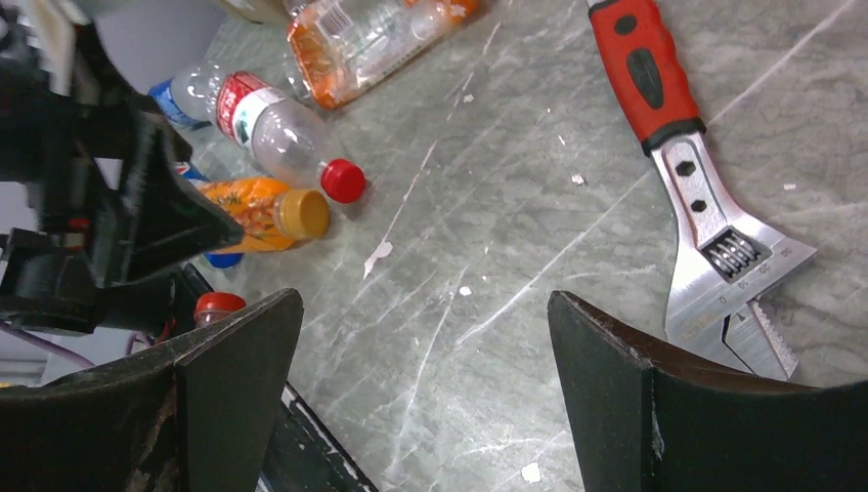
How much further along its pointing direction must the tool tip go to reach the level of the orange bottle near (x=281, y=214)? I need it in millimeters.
155 mm along the approach axis.
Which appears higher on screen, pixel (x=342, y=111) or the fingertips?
Pixel (x=342, y=111) is higher in the 2D image.
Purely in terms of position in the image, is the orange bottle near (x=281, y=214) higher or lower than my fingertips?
The orange bottle near (x=281, y=214) is higher in the image.
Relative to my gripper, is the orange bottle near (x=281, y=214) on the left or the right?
That's left.
